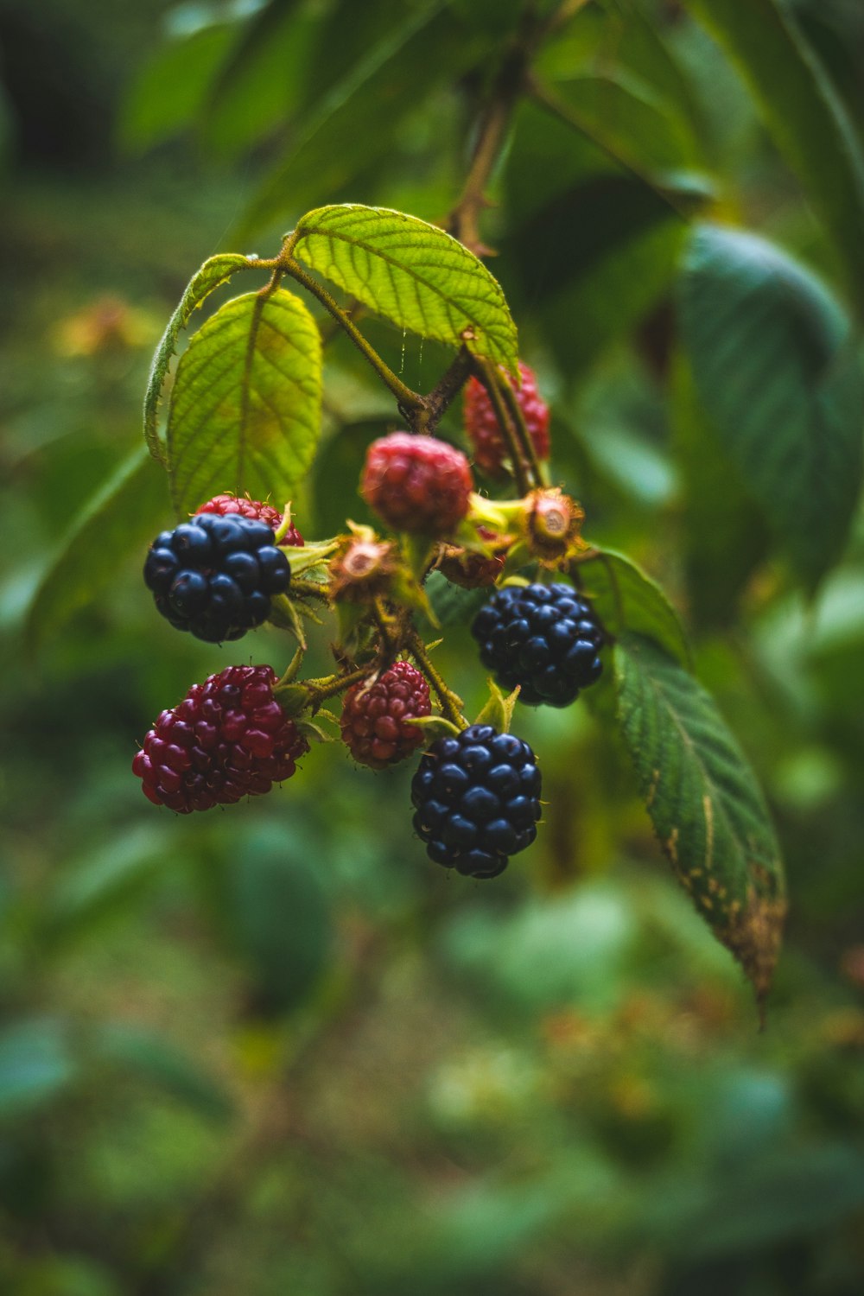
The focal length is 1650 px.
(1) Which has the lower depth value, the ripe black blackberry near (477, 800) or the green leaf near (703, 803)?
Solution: ripe black blackberry
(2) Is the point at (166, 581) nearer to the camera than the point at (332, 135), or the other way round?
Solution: point at (166, 581)
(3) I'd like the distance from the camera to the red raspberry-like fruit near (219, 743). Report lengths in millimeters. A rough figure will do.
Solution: 214
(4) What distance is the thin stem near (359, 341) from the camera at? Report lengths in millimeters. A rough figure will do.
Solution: 208
